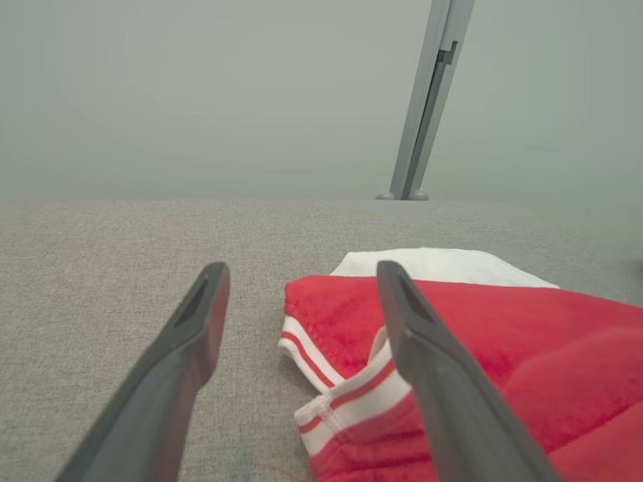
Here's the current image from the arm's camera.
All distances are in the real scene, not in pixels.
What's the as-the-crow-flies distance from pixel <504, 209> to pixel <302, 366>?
32.9 cm
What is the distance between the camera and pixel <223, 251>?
28.2 cm
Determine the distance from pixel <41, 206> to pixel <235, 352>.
26.8 cm
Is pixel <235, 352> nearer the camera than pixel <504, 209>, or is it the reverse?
pixel <235, 352>
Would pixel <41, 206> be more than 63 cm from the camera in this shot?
nope
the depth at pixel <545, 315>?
20.9 cm
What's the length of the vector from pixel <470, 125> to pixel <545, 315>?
55.2 cm
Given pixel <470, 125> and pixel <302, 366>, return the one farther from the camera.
pixel <470, 125>
